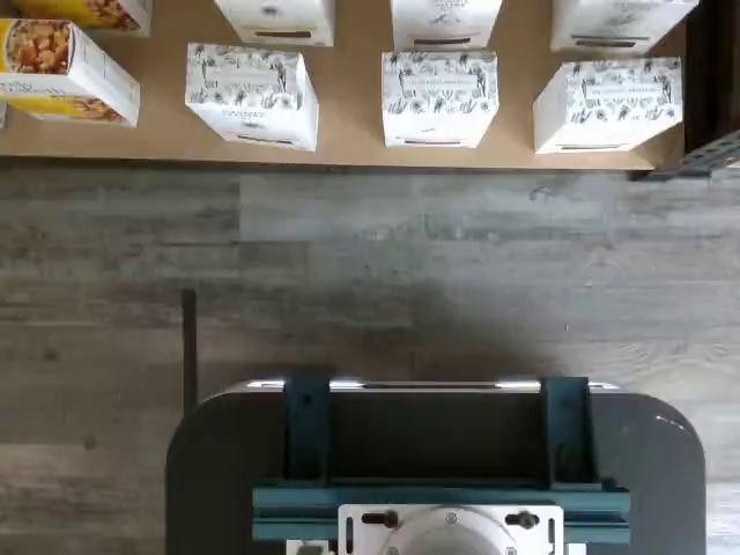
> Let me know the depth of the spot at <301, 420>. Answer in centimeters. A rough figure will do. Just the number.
64
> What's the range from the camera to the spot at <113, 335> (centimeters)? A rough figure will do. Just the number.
100
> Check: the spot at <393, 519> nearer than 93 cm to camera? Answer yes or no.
yes
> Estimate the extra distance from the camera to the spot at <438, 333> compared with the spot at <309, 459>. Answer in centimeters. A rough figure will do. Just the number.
35
